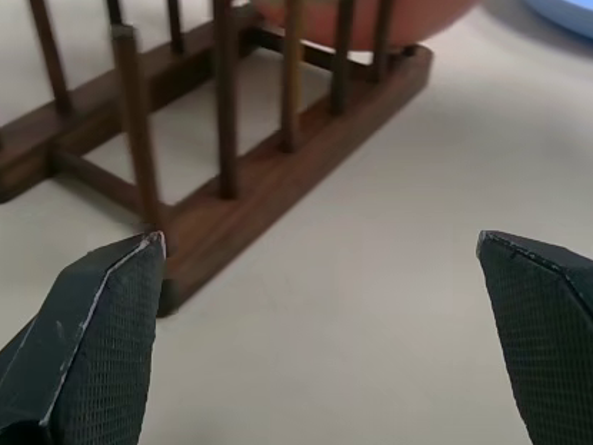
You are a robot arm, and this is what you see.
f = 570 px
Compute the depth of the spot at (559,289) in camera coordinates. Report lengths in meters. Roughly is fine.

0.08

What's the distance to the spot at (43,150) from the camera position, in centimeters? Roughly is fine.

23

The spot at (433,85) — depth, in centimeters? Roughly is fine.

32

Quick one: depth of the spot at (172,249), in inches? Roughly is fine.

8

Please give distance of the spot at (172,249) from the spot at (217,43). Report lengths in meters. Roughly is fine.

0.07

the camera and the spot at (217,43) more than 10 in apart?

Nope

